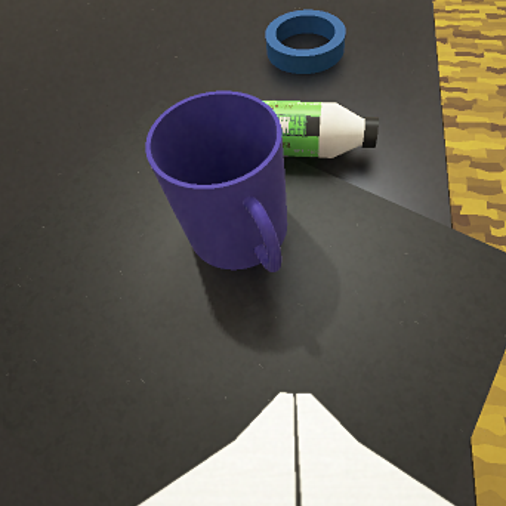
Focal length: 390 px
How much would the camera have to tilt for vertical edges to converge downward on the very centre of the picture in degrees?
31

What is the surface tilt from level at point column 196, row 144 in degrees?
90

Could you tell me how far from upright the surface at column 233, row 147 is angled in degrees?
0

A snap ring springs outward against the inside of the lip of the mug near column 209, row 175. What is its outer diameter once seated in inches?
4

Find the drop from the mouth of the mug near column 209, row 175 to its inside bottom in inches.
4

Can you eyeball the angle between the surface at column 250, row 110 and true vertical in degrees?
0

